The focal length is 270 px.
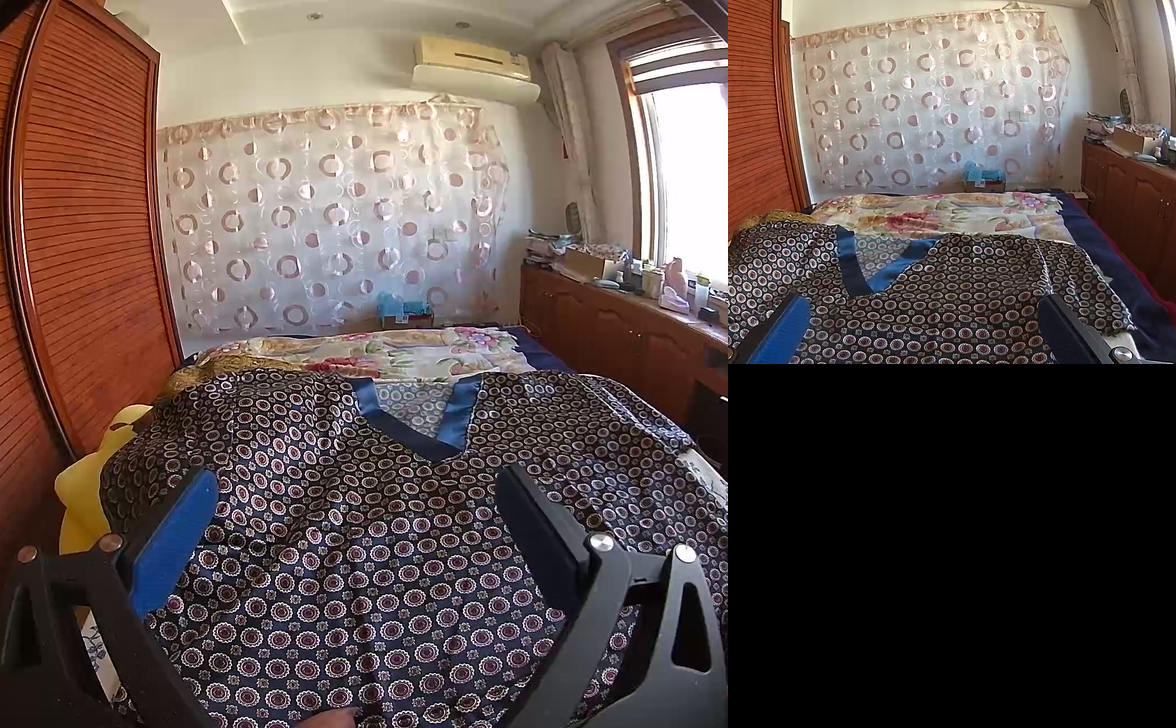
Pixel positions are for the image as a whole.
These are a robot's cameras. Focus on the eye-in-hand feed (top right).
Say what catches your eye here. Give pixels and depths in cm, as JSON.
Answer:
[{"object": "dark blue blanket", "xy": [1114, 263], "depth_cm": 75.7}, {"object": "floral quilt", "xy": [938, 214], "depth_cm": 125.5}]

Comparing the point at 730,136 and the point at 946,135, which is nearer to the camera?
the point at 730,136

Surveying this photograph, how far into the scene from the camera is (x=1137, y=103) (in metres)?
1.538

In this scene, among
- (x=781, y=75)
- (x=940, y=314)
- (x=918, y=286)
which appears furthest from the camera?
(x=781, y=75)

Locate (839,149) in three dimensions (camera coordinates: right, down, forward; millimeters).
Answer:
(-901, -283, 2088)

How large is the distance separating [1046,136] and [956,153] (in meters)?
0.692

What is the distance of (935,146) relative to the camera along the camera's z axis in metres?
2.060

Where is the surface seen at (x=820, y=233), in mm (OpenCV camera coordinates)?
(-245, 91, 464)

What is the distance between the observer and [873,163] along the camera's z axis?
2.110 metres

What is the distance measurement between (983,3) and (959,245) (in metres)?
1.979

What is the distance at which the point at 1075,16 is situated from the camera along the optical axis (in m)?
1.712

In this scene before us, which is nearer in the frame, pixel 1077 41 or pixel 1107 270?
pixel 1107 270

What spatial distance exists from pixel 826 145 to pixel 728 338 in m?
2.073

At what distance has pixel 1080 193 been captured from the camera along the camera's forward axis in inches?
78.71

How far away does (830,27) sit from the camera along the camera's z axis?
71.24 inches

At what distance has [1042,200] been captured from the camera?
1.367 meters

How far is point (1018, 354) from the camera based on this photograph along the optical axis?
0.706 ft

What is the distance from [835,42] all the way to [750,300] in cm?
212.4
